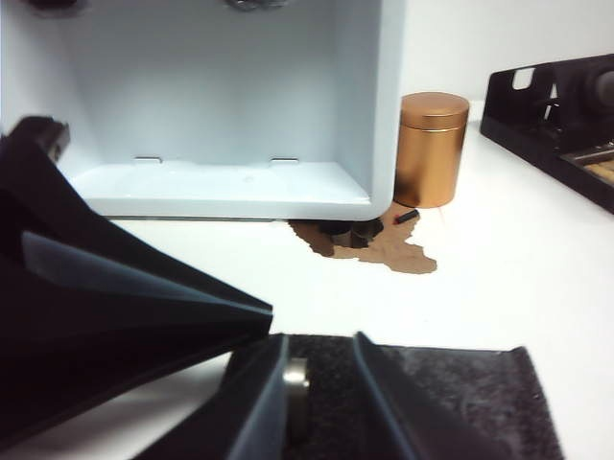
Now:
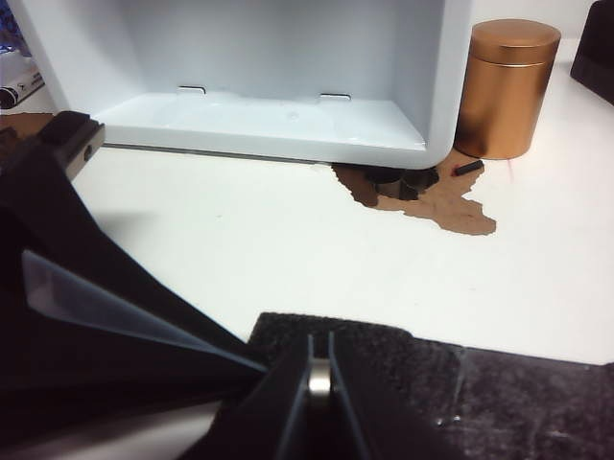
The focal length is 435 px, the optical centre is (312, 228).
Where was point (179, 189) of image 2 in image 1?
hidden
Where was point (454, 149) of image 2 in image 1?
[393, 201]
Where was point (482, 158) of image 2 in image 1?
[417, 207]
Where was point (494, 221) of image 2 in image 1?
[435, 261]
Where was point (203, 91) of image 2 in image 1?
[159, 161]
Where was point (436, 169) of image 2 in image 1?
[380, 219]
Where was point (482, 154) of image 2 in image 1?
[416, 204]
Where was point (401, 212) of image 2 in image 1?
[355, 259]
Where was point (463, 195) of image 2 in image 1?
[406, 240]
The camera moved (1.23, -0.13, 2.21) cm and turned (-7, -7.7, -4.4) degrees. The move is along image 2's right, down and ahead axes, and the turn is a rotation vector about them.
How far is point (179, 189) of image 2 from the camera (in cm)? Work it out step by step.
Same point in image 1: hidden, so can't triangulate
Depth by eye ≈ 25.3 cm
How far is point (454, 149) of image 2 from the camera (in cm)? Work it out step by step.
Same point in image 1: (393, 201)
Lens distortion: small
Without the rotation = (393, 201) rotated by (7, 7.7, 4.4) degrees = (461, 154)
Disparity in x = 461 - 454 = 7 px, too small to triangulate
Depth by eye ≈ 26.0 cm
